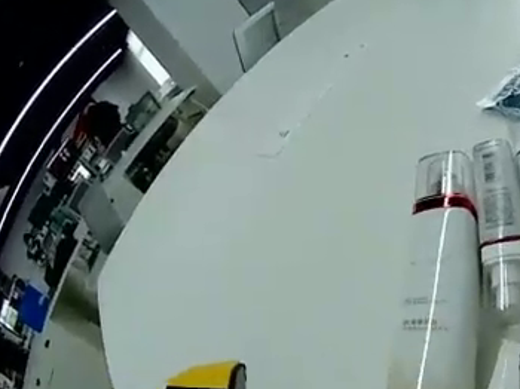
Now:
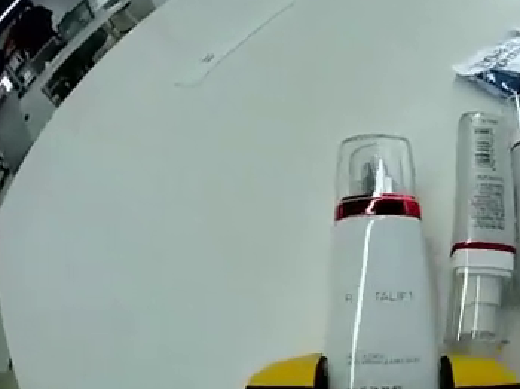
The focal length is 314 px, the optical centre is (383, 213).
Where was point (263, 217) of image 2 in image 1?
[346, 246]
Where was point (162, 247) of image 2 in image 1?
[268, 280]
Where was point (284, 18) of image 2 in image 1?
[339, 88]
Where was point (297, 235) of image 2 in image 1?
[373, 254]
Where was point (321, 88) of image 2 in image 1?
[378, 142]
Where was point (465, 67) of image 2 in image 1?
[489, 99]
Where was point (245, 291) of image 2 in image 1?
[336, 301]
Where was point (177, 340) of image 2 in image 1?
[282, 346]
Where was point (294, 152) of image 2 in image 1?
[365, 195]
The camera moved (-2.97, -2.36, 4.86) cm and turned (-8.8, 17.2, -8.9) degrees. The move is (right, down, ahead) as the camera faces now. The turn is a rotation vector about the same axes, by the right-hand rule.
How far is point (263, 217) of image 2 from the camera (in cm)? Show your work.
Same point in image 1: (346, 246)
Lens distortion: too large to triangulate
Depth by eye ≈ 18.0 cm
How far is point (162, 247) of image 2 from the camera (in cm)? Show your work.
Same point in image 1: (268, 280)
Lens distortion: too large to triangulate
Depth by eye ≈ 17.9 cm
